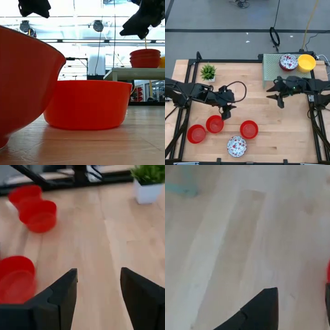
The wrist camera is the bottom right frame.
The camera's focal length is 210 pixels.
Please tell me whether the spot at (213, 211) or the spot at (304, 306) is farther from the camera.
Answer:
spot at (213, 211)
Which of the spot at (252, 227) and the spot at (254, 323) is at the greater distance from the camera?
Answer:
spot at (252, 227)
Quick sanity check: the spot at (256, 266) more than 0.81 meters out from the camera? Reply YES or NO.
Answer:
NO
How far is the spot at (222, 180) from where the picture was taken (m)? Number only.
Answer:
0.405
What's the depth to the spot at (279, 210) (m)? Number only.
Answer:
0.373
